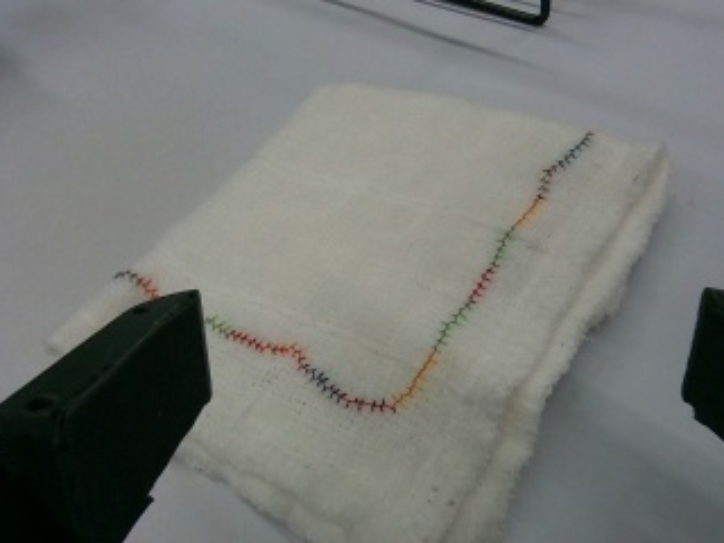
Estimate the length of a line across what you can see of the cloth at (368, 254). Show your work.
Physical size ≈ 14.5 cm
Opposite edges: (242, 497), (451, 98)
Apparent size = sqrt((451 - 242)^2 + (497 - 98)^2) = 450 px
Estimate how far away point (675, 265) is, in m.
0.145
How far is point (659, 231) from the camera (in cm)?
15.2
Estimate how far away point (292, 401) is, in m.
0.133
